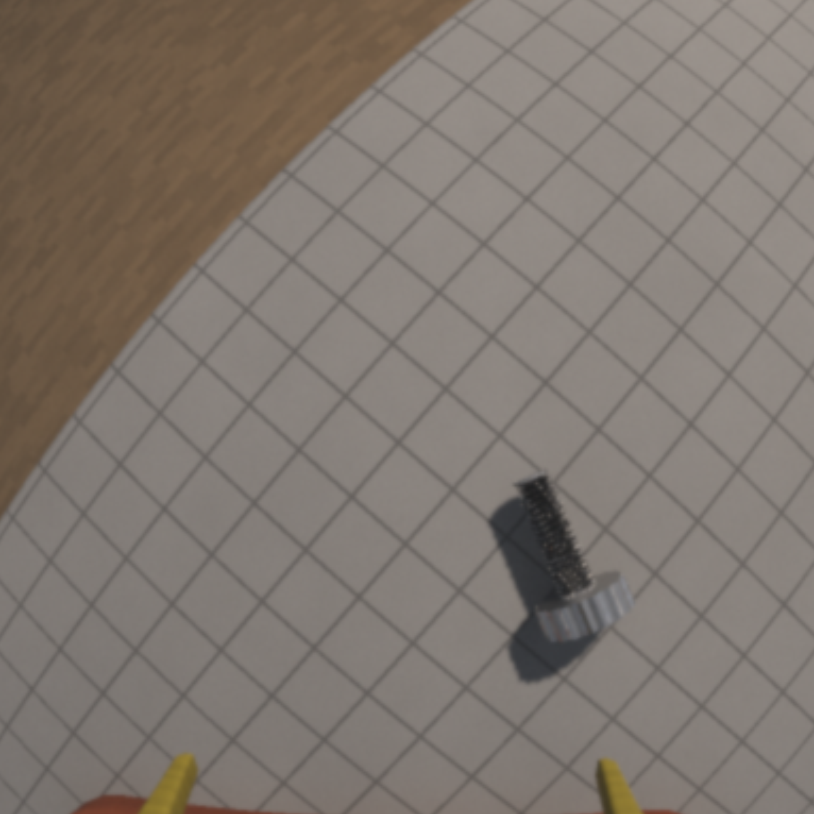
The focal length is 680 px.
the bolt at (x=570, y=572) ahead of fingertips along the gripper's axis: 6.1 cm
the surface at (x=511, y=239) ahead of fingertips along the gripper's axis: 11.2 cm
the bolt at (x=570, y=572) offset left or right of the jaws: right by 3.9 cm
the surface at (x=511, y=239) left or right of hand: right
